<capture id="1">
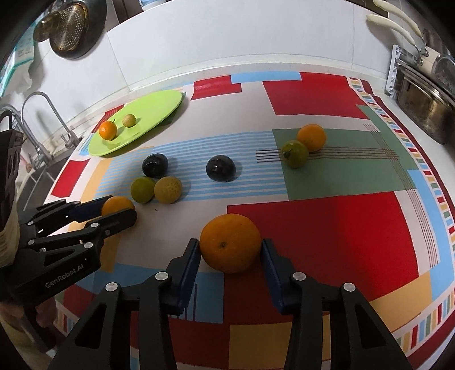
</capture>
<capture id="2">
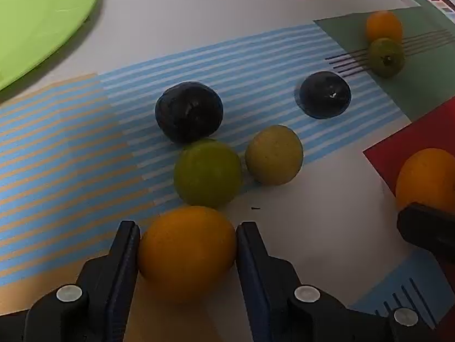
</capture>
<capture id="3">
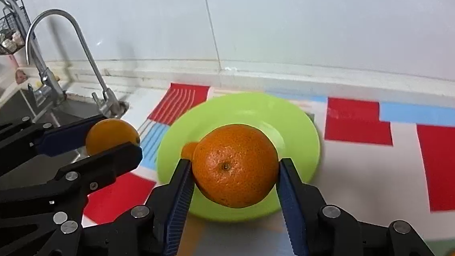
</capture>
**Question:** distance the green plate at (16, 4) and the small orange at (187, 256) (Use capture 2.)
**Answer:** 23.0 cm.

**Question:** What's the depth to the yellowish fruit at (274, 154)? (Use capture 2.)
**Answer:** 13.6 cm.

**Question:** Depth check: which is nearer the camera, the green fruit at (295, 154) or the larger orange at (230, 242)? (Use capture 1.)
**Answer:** The larger orange.

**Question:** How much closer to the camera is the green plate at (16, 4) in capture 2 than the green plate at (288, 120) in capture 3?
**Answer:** 12.3 cm.

